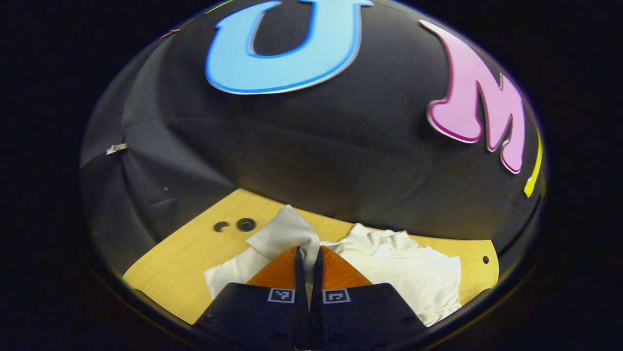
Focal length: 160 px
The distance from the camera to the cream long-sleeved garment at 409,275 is 23.6 centimetres.
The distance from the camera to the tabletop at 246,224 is 36.8 centimetres.
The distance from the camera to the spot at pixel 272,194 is 41.9 centimetres.
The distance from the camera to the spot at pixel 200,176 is 43.4 centimetres.
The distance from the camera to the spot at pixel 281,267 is 9.5 centimetres.
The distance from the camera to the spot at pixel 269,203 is 46.0 centimetres.
